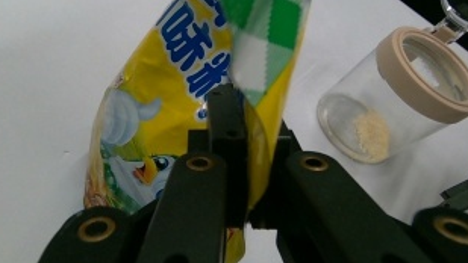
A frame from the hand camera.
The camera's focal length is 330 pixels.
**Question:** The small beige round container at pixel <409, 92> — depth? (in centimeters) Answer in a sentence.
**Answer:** The z-distance from the camera to the small beige round container at pixel <409, 92> is 22.3 centimeters.

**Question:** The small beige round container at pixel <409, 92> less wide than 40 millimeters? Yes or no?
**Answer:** No

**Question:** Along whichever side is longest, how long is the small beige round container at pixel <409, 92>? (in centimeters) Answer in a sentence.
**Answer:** The span of the small beige round container at pixel <409, 92> along its longest direction is 11.5 centimeters.

